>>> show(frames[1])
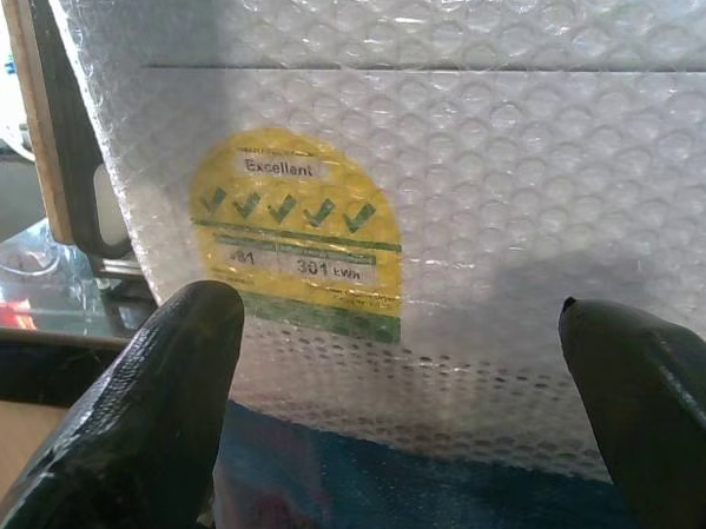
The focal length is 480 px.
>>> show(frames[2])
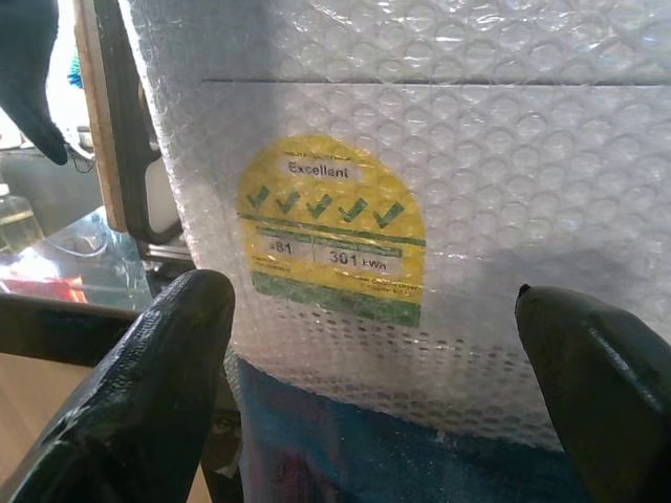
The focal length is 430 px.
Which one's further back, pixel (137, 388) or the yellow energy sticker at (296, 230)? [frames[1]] the yellow energy sticker at (296, 230)
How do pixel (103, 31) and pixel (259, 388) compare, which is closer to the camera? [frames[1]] pixel (103, 31)
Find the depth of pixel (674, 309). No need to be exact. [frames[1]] 143 mm
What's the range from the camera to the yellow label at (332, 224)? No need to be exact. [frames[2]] 172 mm
